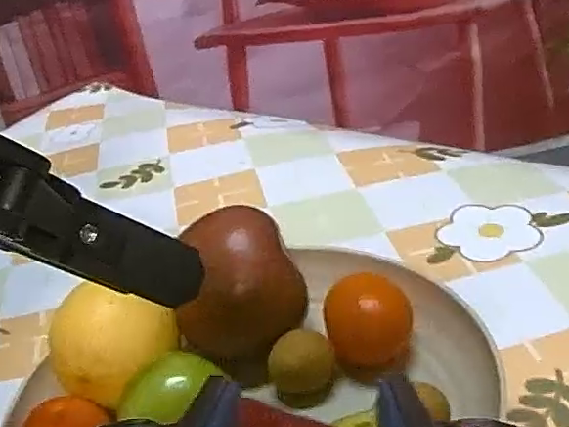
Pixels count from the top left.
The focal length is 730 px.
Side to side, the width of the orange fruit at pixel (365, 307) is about 1.4 inches.
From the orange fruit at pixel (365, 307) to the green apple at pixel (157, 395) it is 3.5 inches.
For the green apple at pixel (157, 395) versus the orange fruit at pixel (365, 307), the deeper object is the orange fruit.
